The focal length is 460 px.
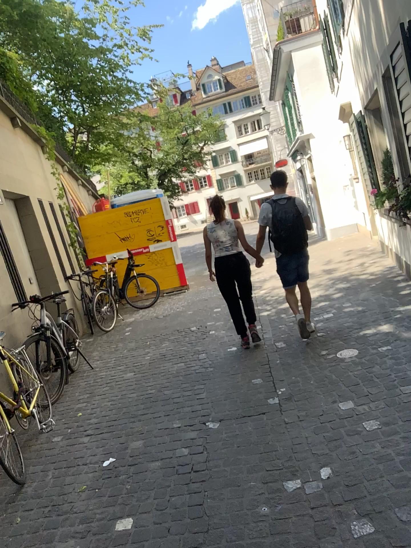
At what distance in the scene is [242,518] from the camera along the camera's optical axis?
88.5 inches

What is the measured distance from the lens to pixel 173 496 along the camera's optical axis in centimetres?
253

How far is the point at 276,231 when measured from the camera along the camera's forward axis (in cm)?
455

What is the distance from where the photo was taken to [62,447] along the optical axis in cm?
348

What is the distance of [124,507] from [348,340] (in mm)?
2665

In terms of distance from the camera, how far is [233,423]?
3.29m

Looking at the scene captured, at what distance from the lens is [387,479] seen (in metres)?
2.27

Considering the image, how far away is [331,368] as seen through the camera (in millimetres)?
3859

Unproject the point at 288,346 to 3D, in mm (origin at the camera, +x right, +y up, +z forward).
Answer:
(842, -758, 4680)

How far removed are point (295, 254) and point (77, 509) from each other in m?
3.06

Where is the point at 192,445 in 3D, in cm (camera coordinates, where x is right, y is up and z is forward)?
(-9, -116, 308)

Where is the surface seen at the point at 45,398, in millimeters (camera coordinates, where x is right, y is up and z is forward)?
(-1587, -1237, 4520)

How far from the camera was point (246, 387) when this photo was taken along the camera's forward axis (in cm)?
392

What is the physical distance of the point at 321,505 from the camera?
7.31 ft

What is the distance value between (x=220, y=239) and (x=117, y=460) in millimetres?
2491

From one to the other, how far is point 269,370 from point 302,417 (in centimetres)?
106
